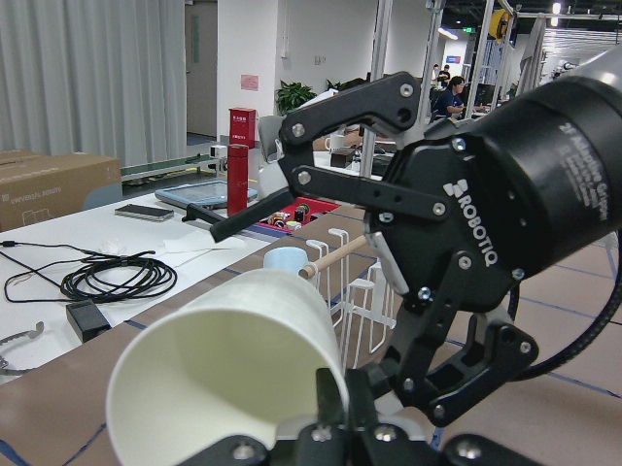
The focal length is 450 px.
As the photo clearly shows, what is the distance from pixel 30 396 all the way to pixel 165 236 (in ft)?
2.396

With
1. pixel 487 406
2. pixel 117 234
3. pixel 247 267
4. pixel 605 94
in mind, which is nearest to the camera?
pixel 605 94

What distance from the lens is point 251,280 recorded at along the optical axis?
0.190 m

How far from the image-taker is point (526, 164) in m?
0.176

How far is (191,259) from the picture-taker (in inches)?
43.41

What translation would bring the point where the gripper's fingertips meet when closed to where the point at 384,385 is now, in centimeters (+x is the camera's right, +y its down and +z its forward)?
(1.8, 0.9, 3.5)

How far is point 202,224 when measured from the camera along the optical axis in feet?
4.367

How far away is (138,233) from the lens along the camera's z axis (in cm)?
123.4

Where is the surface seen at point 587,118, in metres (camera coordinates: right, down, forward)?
(0.110, -0.046, 0.180)

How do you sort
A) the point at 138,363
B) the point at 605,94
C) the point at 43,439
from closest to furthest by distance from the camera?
the point at 138,363 < the point at 605,94 < the point at 43,439

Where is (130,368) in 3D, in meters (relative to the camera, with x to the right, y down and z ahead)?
(-0.065, 0.048, 0.159)

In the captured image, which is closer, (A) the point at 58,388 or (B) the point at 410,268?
(B) the point at 410,268

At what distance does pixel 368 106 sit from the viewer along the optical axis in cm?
18.8

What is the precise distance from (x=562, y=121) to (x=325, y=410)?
146 millimetres

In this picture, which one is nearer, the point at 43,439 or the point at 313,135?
the point at 313,135

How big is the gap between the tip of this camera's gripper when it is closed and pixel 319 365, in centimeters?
3.7

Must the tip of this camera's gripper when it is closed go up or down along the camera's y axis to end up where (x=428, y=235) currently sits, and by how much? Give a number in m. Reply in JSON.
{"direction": "up", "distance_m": 0.057}

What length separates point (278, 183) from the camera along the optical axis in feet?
0.608

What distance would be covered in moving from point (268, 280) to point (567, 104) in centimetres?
14.4

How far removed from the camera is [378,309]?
2.337 feet

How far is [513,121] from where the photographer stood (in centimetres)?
18.9

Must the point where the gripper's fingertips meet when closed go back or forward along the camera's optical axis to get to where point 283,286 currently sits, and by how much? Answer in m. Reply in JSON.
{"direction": "forward", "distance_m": 0.024}

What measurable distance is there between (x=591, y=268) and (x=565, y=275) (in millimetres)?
103

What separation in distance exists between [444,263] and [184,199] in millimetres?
1349

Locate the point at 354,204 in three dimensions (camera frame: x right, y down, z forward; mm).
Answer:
(16, -12, 186)

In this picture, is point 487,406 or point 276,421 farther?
point 487,406

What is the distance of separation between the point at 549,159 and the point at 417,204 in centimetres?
5.4
